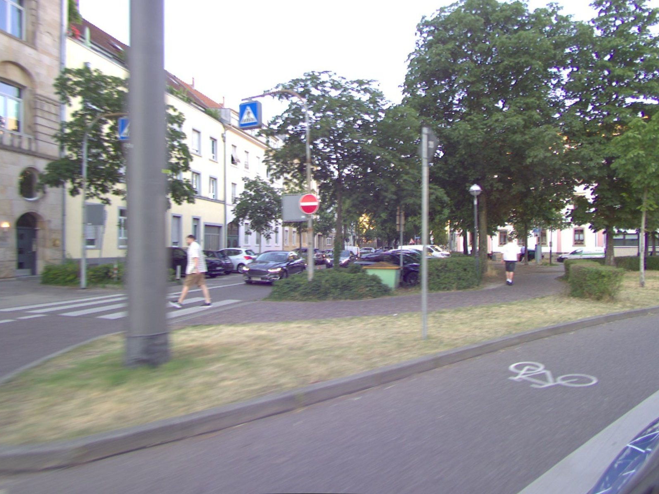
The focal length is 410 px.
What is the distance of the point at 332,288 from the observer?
12346mm

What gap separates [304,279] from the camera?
1288cm

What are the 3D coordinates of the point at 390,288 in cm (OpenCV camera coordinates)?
(192, 125, 1305)

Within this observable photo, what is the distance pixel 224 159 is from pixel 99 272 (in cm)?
2123

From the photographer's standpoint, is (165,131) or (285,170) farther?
(285,170)

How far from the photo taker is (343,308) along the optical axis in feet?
33.0

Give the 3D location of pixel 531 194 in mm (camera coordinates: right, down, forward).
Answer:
(11564, -2880, 24033)

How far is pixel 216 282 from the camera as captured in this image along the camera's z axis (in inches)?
707

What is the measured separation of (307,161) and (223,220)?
69.3 feet

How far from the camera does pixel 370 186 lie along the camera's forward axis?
13.9 m

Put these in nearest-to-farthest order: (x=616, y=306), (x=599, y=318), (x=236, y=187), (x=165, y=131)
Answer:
1. (x=165, y=131)
2. (x=599, y=318)
3. (x=616, y=306)
4. (x=236, y=187)

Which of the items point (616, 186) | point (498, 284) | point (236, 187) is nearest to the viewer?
point (498, 284)

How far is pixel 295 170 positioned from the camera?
15.6 meters

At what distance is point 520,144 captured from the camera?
16.4 metres

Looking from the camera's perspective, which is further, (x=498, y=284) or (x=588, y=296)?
(x=498, y=284)

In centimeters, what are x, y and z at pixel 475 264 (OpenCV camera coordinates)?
(508, 57, 1451)

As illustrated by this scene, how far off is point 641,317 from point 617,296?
2009 mm

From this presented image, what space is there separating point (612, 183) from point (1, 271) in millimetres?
26360

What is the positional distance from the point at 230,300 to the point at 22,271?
42.5 ft

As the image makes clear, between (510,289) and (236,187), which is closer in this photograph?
(510,289)

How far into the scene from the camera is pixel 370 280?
1245cm

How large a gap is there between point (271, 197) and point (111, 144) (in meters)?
14.7

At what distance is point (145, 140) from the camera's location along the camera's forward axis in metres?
4.39
